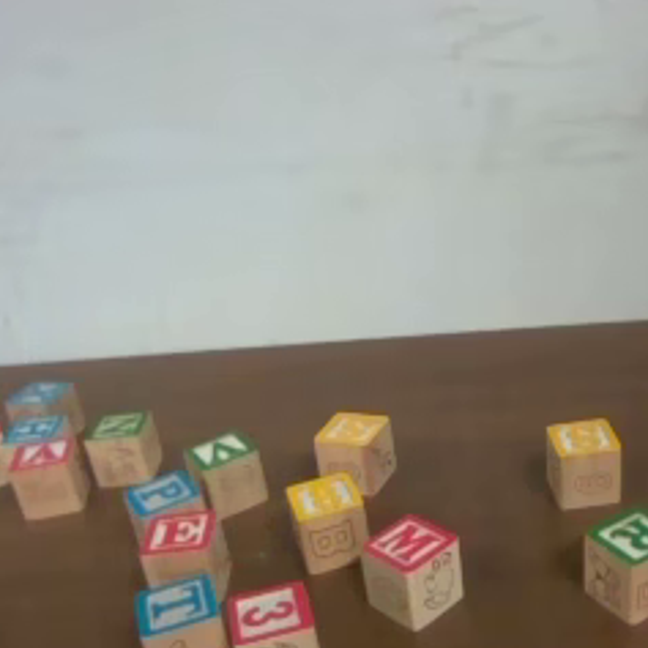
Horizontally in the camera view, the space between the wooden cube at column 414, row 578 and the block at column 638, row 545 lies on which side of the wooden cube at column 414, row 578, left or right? right
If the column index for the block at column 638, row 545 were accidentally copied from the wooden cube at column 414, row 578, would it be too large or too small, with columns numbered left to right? too small
